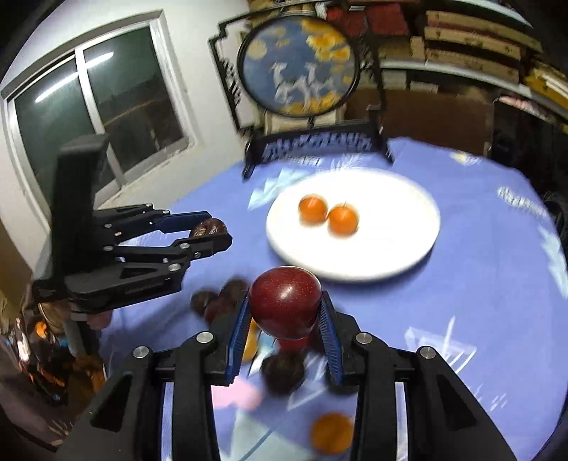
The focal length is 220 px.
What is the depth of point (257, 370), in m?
0.19
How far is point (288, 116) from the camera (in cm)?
50.0
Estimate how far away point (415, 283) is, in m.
0.22
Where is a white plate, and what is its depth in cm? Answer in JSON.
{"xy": [399, 215], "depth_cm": 31.0}
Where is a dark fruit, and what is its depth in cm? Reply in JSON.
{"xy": [284, 295], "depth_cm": 10.2}
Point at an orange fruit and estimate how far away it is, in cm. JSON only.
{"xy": [312, 207], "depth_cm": 31.5}
